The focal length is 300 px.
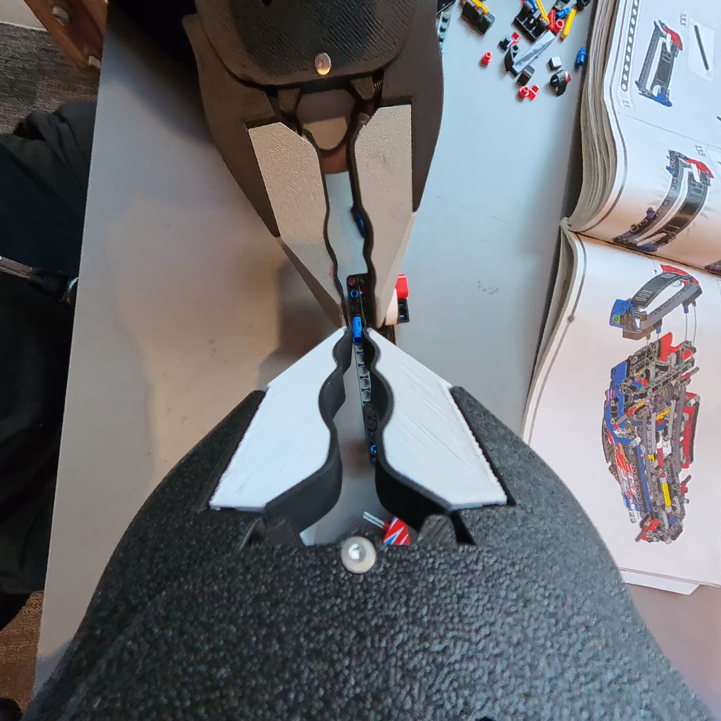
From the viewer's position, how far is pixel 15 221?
0.211 meters

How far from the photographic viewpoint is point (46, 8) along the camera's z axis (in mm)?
652

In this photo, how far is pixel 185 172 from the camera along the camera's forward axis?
0.201m

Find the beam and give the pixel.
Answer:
[364,386]

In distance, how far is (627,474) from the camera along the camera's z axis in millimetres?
243

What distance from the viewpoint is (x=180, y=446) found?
19.7cm

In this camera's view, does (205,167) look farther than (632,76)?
No

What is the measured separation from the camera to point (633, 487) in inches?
9.59

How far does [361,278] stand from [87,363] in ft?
0.590

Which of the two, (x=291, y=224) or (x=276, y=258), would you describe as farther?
(x=276, y=258)

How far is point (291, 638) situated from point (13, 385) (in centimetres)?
26.3

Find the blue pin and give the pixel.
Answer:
(356,327)

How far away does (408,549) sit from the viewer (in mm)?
52

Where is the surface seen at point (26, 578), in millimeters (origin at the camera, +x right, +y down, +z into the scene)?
(-278, 182, 252)

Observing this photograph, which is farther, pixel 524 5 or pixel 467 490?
pixel 524 5

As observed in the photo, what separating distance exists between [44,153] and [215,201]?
0.813 feet

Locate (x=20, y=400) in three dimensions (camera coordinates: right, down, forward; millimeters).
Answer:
(-223, 26, 199)

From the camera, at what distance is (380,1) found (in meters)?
0.103

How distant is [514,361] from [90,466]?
0.298 m
